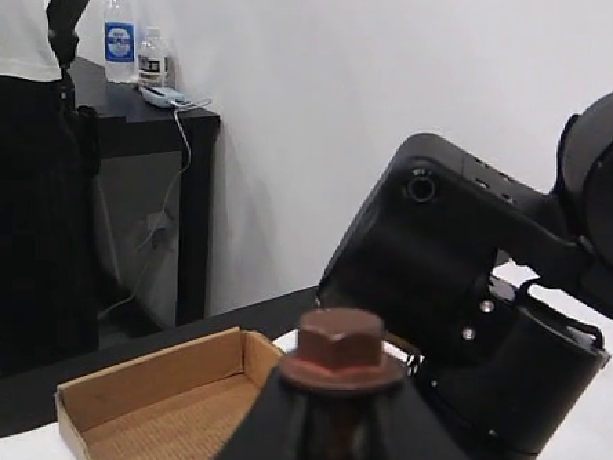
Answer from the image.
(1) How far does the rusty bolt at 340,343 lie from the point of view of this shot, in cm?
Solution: 10
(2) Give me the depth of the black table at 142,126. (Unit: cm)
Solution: 146
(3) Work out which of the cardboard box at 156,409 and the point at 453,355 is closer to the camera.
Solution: point at 453,355
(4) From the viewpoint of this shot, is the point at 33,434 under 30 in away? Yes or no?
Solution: Yes.
